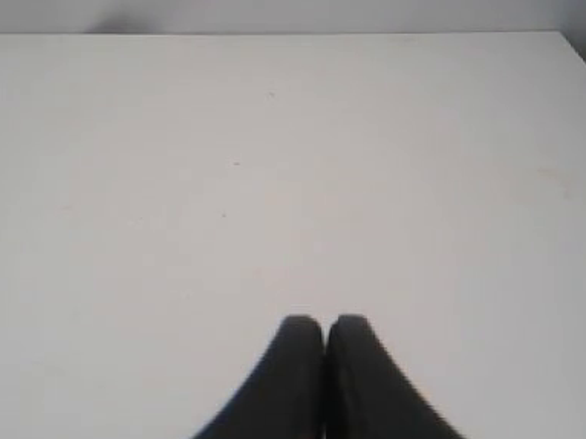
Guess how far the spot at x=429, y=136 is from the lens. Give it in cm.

roughly 54.0 centimeters

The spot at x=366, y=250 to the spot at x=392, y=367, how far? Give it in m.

roughly 0.333 meters

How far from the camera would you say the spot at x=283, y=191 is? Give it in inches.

roughly 18.9 inches

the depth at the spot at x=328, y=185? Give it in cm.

roughly 48.7 centimeters

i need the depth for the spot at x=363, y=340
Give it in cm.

roughly 10.8 centimeters

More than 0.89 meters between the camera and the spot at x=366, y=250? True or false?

false

